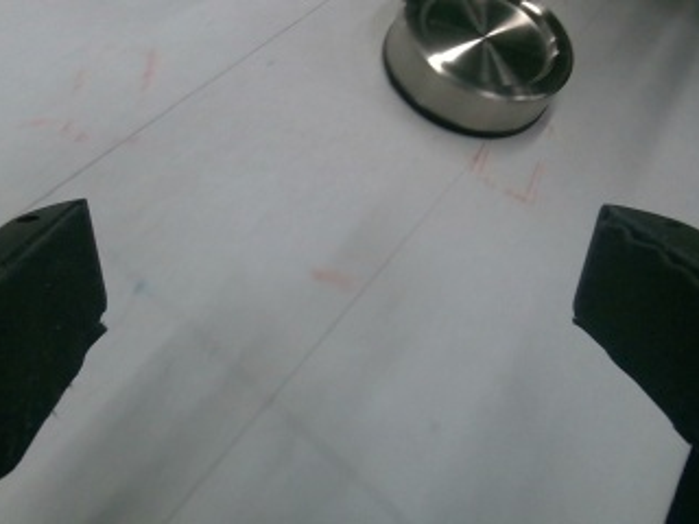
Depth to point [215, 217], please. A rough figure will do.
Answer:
I'd say 15 centimeters.
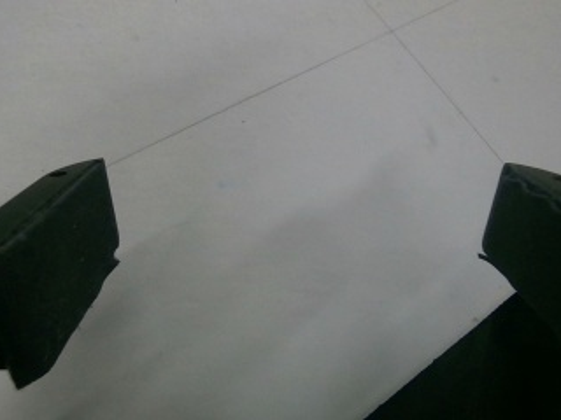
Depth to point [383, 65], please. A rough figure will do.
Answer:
I'd say 15 centimeters.
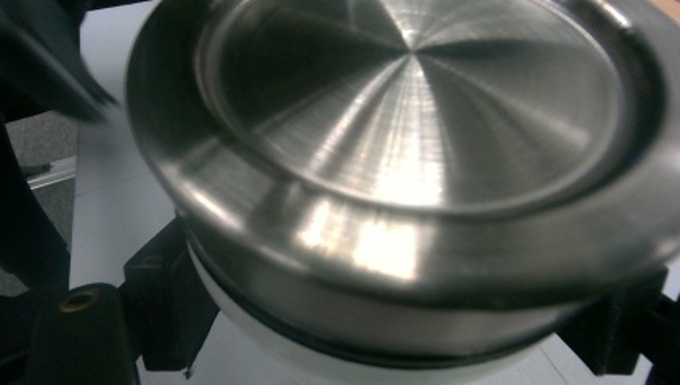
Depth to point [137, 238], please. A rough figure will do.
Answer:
I'd say 20 centimeters.
